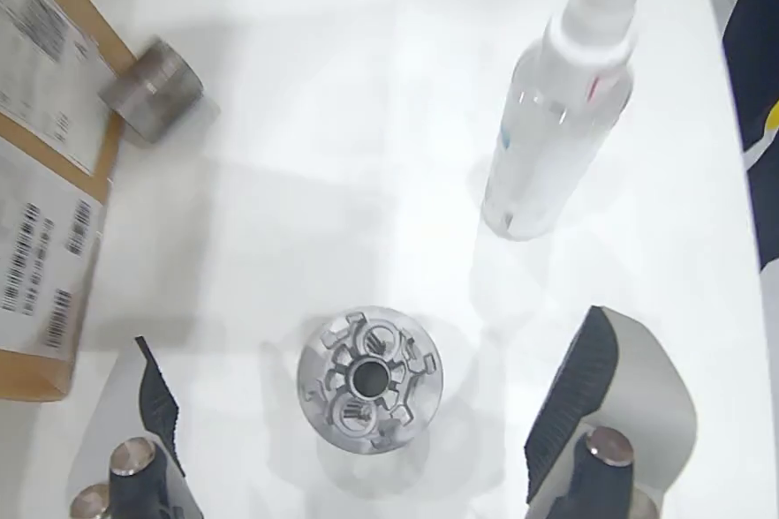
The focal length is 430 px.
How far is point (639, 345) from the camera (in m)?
0.087
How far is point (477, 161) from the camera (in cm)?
23.5
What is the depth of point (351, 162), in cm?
24.5
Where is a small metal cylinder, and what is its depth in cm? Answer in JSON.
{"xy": [159, 86], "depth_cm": 24.2}
